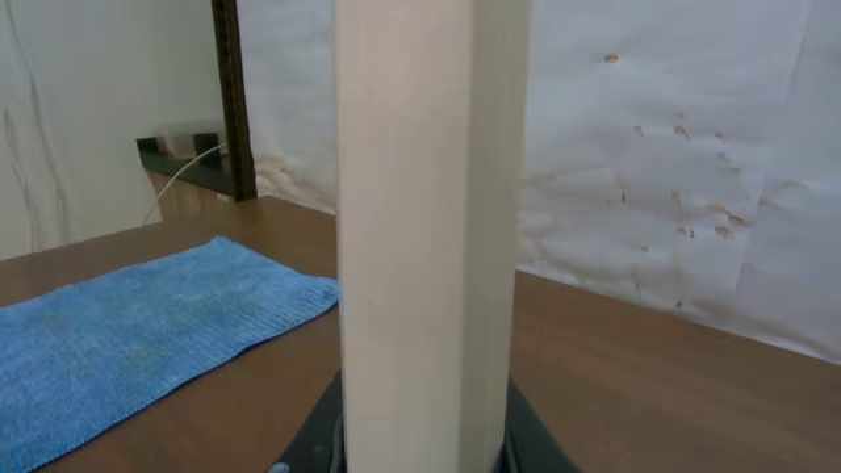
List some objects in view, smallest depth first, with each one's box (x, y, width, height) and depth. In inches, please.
1. blue cloth: [0, 238, 339, 235]; 15.1 in
2. dark framed mirror: [137, 0, 119, 219]; 48.6 in
3. white cable: [5, 0, 63, 243]; 49.6 in

